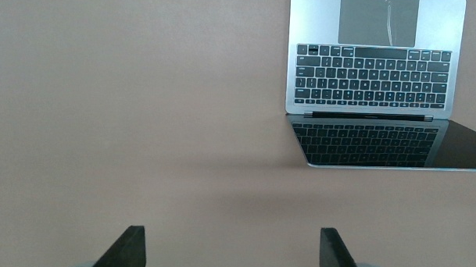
Laterally, the keyboard @ (334, 73) lies away from the gripper tips by 15.0 cm right.
The side offset from the fingertips to the laptop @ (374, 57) works out to 21.8 cm right.
The along-axis distance from the fingertips to the keyboard @ (334, 73) works out to 36.6 cm.
